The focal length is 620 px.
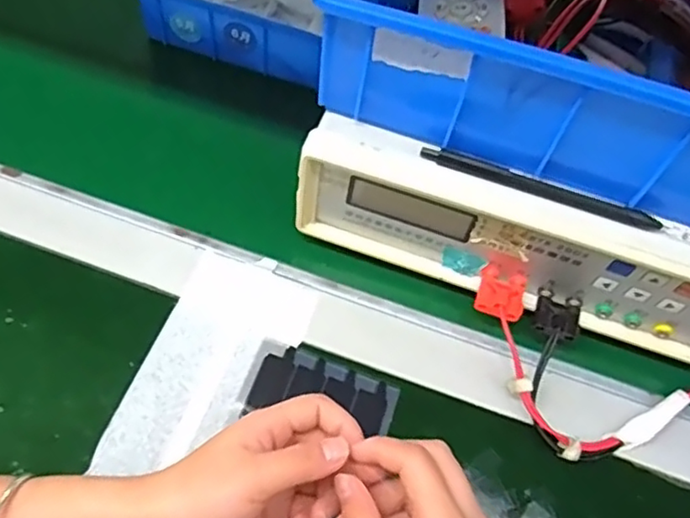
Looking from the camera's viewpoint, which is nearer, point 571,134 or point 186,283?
point 571,134

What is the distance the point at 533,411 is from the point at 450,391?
51 millimetres

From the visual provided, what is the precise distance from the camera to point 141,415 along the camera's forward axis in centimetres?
37.5

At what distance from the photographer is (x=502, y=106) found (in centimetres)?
34.0

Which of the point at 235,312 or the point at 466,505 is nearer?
the point at 466,505

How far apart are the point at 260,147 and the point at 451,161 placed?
221mm

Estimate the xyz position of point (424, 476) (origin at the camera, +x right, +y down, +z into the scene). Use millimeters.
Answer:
(37, 101, 296)

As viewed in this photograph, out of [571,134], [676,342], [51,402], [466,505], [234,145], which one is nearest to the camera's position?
[466,505]

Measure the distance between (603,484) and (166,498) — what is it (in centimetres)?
25.8

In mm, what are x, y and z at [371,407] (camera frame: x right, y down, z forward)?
(16, 93, 394)

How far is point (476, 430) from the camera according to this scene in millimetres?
392

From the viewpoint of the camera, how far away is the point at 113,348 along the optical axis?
0.392 meters

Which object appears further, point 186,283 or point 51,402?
point 186,283

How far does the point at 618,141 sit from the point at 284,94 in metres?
0.289

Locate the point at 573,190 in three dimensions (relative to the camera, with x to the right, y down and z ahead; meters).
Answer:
(0.131, -0.040, 0.362)

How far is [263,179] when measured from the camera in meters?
0.539

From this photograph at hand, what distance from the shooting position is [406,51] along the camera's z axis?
1.071 ft

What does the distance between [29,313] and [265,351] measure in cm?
15.8

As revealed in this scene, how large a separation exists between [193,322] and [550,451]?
0.787 ft

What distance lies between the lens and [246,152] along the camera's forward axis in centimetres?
54.2

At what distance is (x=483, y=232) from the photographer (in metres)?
0.387

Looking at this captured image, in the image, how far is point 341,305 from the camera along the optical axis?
431 millimetres

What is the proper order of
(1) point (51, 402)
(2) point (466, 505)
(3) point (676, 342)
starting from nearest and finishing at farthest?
(2) point (466, 505)
(1) point (51, 402)
(3) point (676, 342)
